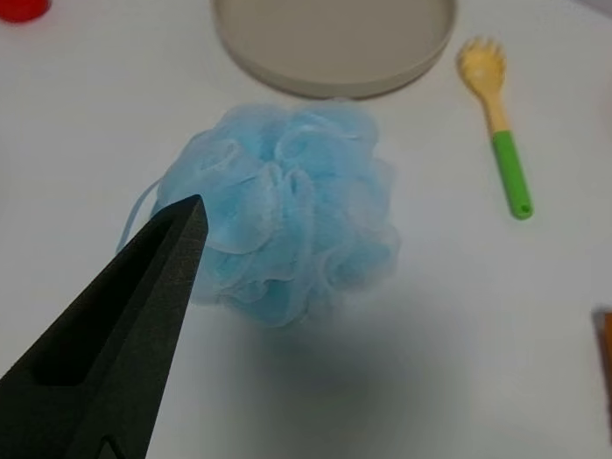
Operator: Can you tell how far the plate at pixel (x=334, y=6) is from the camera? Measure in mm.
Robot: The plate at pixel (x=334, y=6) sits about 521 millimetres away.
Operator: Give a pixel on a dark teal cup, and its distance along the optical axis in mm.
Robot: The camera can't see the dark teal cup from here.
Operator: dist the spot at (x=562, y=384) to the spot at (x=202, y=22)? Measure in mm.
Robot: I'd say 414 millimetres.
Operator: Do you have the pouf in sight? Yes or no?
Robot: yes
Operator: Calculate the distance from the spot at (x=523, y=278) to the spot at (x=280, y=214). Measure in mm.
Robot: It comes to 190 millimetres.
